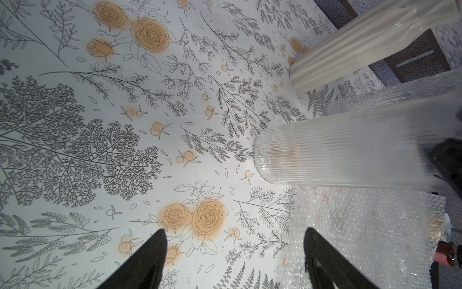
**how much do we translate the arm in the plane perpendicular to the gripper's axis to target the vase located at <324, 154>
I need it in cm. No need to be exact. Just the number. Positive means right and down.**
10, 0

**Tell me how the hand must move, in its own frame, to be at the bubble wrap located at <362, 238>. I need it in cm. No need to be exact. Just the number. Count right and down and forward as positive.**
28, 25, 17

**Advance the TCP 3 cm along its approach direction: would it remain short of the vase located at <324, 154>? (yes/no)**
Yes

